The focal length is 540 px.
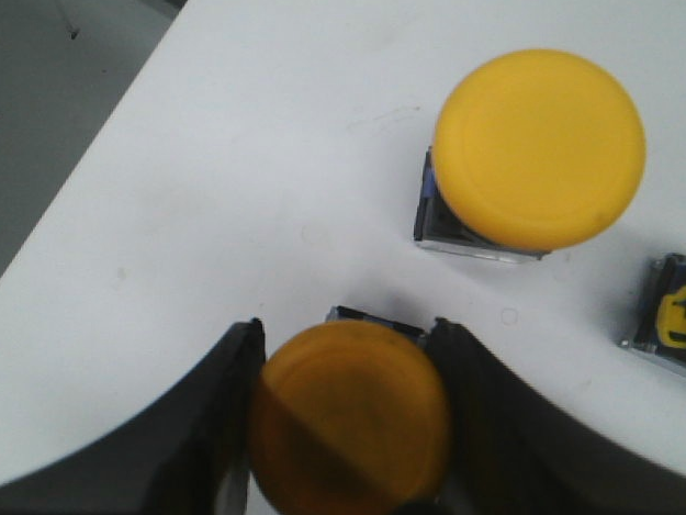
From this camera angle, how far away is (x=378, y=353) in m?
0.10

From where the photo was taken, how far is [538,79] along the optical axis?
0.10m

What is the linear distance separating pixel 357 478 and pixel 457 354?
3.1 cm

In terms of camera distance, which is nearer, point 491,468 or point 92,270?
point 491,468

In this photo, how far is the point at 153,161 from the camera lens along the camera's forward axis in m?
0.18

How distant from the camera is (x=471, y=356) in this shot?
0.11 metres

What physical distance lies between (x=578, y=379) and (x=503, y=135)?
0.326ft

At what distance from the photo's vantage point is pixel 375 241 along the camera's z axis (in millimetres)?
176

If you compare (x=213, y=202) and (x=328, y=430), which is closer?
(x=328, y=430)

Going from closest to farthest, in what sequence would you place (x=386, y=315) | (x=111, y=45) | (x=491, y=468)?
(x=491, y=468)
(x=386, y=315)
(x=111, y=45)

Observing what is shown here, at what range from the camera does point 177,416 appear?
0.08 metres

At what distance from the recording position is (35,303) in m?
0.18

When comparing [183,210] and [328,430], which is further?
[183,210]

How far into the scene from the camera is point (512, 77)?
0.331 ft

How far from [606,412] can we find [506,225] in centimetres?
9.8

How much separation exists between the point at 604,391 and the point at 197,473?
0.13 metres

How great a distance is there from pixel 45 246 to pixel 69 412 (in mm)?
56

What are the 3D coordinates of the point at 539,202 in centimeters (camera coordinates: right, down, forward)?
(3.6, -1.0, 9.8)

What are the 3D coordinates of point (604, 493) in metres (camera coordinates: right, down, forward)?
(0.031, 0.028, 0.064)

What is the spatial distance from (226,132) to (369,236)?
0.06 m

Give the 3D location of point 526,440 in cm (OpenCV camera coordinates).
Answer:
(2.6, 2.6, 7.8)

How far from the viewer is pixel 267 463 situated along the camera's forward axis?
0.324 feet

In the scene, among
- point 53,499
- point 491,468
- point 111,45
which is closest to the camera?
point 53,499
